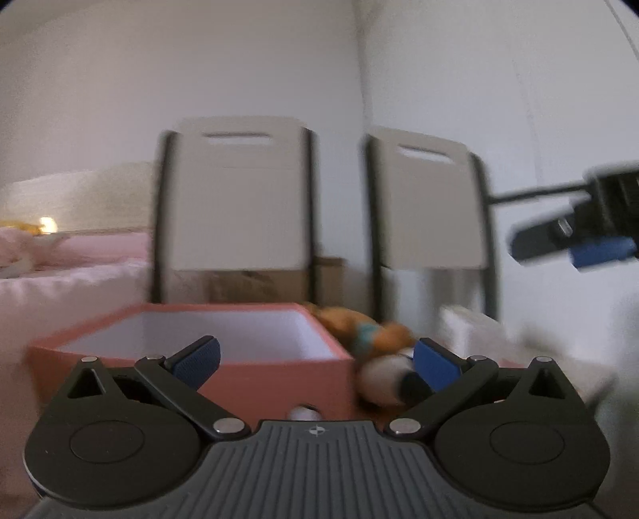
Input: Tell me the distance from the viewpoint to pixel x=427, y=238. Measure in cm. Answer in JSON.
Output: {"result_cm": 63.8}
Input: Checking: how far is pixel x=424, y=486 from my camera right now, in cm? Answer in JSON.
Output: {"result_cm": 4.0}
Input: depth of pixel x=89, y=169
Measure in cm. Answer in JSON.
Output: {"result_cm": 122.5}
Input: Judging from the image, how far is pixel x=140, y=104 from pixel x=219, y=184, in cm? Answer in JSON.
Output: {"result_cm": 129.8}
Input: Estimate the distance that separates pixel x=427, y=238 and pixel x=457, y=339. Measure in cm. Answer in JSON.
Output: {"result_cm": 35.9}
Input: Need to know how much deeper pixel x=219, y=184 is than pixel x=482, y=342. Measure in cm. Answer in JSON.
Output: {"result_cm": 26.9}
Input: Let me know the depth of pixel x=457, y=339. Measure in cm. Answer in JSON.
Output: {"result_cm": 32.2}
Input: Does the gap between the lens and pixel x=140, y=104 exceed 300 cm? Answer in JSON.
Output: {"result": false}
